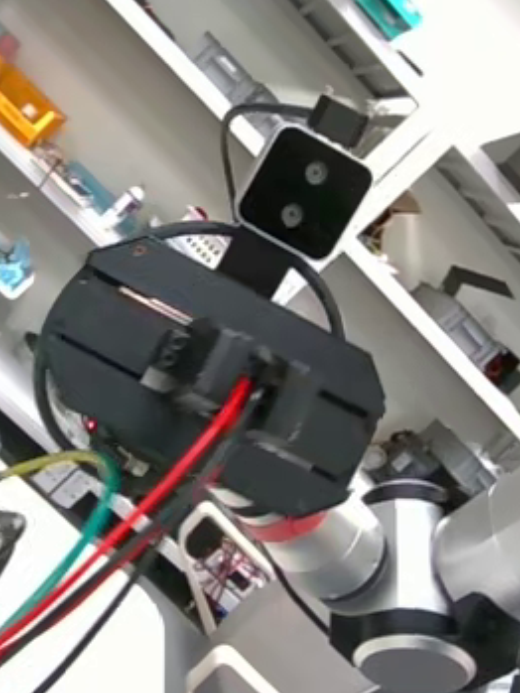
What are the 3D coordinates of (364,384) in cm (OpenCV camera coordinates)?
(3.6, 1.3, 28.0)

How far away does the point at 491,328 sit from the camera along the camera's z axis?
3189mm

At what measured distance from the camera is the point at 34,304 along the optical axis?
275.8cm

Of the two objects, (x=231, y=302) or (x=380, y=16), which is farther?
(x=380, y=16)

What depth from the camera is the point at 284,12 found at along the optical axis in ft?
9.247

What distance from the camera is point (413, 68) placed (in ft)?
8.473

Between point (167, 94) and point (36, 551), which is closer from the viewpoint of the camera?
point (36, 551)

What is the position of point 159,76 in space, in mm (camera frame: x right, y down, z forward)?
(-355, -958, 2700)

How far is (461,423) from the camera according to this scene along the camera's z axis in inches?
128.09

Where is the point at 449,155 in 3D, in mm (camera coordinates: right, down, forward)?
(652, -664, 2747)

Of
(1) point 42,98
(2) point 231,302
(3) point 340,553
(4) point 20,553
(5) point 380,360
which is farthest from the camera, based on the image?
(5) point 380,360

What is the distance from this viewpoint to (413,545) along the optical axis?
49.7 centimetres

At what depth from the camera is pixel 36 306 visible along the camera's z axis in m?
2.760

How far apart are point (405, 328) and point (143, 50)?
144.6 cm

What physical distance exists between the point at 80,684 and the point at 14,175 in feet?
7.253

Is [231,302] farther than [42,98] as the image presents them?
No

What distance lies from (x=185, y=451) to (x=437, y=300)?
260.9 cm

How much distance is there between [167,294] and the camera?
0.268 m

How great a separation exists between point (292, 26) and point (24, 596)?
8.248 ft

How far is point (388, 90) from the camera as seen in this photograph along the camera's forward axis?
277.8 centimetres

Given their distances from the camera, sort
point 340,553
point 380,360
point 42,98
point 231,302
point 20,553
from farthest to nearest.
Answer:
point 380,360 → point 42,98 → point 20,553 → point 340,553 → point 231,302

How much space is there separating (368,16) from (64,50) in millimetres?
1037

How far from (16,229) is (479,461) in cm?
182.8
